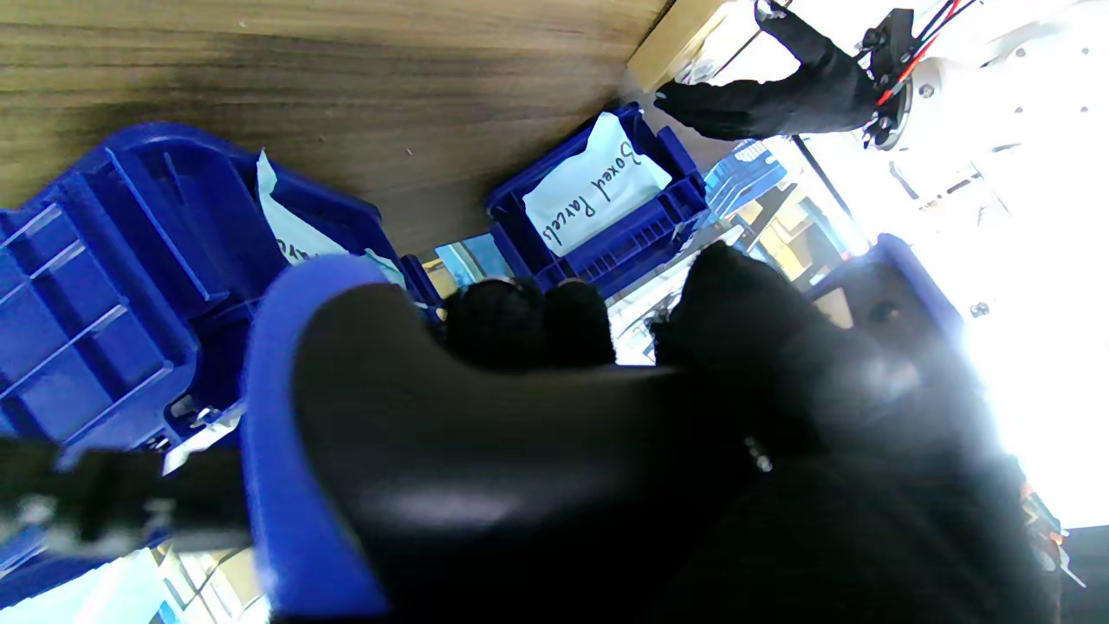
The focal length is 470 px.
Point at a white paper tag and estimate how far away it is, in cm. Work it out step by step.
Location: (606, 180)
Edges: (540, 234), (634, 150)
Size in the image = sqrt((634 - 540)**2 + (234 - 150)**2) = 126 px
True size ~ 12.2 cm
Depth = focal length * true size / size in the image = 470 * 12.2 / 126 = 45.5 cm
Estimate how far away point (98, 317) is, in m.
0.17
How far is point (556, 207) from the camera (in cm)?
47.6
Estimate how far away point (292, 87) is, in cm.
25.0
